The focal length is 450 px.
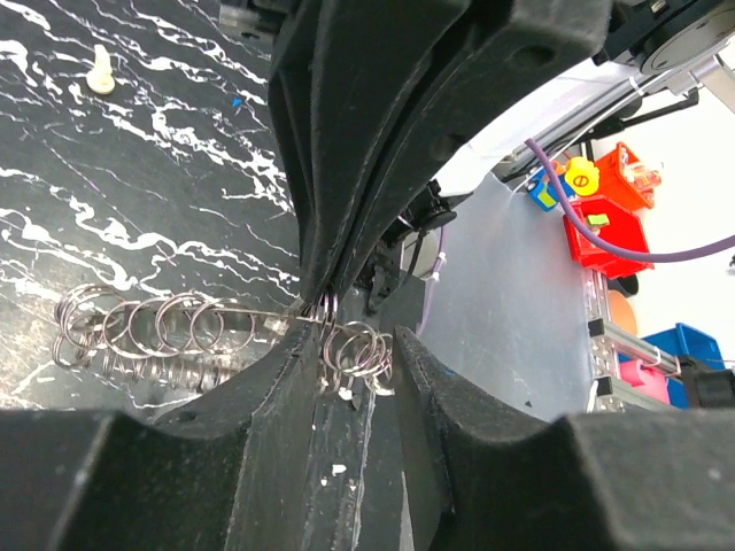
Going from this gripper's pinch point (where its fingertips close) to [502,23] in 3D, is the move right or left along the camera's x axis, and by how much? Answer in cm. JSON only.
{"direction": "right", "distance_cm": 2.7}

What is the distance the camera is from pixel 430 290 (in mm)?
612

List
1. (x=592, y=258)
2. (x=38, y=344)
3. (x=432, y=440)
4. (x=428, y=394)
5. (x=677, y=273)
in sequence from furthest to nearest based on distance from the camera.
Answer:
(x=677, y=273), (x=592, y=258), (x=38, y=344), (x=428, y=394), (x=432, y=440)

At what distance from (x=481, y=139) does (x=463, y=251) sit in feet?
0.990

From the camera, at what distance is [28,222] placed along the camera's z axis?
374 millimetres

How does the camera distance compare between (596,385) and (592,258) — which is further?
(592,258)

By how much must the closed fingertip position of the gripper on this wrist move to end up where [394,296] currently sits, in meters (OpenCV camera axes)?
(0.047, 0.004, 0.422)

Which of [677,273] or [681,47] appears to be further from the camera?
[677,273]

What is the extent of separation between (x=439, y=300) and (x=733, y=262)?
7.018ft

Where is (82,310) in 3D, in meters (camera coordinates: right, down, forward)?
(-0.231, 0.026, 0.371)

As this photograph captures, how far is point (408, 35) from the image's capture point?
0.080 meters

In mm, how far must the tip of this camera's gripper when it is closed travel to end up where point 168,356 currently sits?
294

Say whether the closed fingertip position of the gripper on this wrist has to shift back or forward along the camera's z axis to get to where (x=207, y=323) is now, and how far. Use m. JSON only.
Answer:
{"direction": "forward", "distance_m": 0.279}

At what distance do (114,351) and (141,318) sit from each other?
3.9 centimetres

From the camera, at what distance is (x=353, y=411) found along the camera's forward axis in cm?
48.3

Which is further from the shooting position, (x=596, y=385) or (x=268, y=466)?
(x=596, y=385)

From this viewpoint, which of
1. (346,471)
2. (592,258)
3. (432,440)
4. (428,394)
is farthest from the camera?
(592,258)

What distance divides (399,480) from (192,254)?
0.320m

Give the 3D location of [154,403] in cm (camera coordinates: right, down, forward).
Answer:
(-17.3, 10.5, 37.8)

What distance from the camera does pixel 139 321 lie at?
0.393m

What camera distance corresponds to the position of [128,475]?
0.040 meters

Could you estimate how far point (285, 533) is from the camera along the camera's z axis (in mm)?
97

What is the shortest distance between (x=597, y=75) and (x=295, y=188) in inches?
10.72

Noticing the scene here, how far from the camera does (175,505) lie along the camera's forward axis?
0.050 meters

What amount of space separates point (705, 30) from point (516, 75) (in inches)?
11.33

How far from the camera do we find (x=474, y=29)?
82 mm

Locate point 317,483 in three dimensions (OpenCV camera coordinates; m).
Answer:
(-0.040, 0.199, 0.435)
